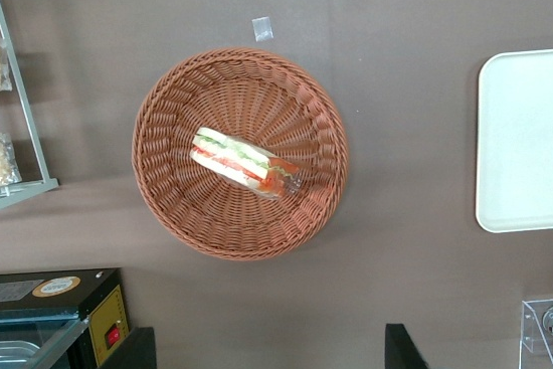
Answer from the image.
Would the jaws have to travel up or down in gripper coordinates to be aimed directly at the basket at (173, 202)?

down

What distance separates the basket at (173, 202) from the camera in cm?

57.3

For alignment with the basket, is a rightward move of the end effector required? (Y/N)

N

